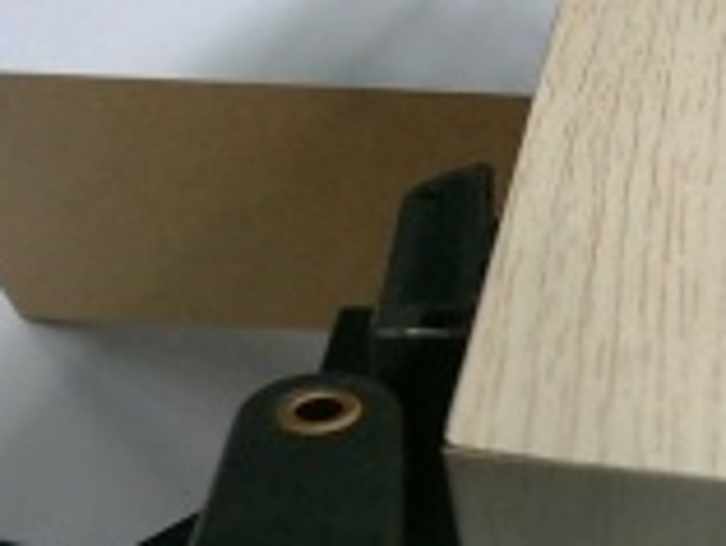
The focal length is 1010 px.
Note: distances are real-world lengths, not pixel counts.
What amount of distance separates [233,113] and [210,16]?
144 millimetres

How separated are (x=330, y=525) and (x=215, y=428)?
0.200 meters

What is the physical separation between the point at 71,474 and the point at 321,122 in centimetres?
10.0

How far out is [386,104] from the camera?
22.2 centimetres

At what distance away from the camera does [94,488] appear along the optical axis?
0.800 feet

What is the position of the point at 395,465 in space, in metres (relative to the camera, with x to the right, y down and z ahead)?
(0.002, 0.013, 0.070)

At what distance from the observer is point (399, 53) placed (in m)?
0.378

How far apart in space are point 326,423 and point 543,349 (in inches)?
0.76

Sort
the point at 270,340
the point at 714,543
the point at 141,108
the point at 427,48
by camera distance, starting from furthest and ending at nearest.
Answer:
the point at 427,48
the point at 270,340
the point at 141,108
the point at 714,543

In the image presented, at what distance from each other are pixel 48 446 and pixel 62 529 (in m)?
0.021

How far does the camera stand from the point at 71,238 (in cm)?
25.2

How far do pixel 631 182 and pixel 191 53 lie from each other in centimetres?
28.8

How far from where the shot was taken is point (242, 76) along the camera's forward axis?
346mm

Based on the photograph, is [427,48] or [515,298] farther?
[427,48]

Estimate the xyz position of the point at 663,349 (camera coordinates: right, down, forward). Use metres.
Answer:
(0.021, 0.005, 0.068)

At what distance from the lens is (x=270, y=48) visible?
1.180 ft

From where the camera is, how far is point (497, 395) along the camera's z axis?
0.220 ft

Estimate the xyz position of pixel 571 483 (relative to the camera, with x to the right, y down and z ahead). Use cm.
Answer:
(1.4, 1.4, 6.5)

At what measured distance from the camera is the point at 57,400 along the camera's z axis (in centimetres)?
25.6

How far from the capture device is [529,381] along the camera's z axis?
0.067 m

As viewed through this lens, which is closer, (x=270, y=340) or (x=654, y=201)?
(x=654, y=201)

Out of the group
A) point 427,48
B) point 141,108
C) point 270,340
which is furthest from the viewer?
point 427,48
